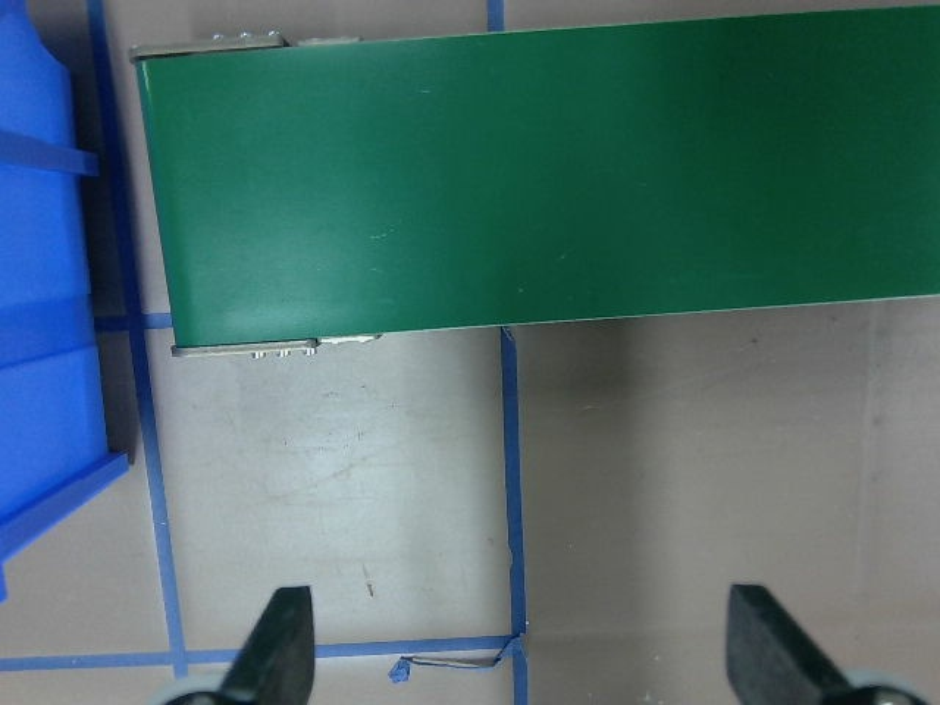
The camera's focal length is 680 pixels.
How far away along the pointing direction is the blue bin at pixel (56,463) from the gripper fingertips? 0.221 meters
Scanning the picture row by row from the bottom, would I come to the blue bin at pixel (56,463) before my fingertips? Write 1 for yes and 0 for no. 0
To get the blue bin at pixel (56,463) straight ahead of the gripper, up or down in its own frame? down
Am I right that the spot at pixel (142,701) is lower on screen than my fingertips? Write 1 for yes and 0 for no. 1
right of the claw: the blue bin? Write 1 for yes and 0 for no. 0
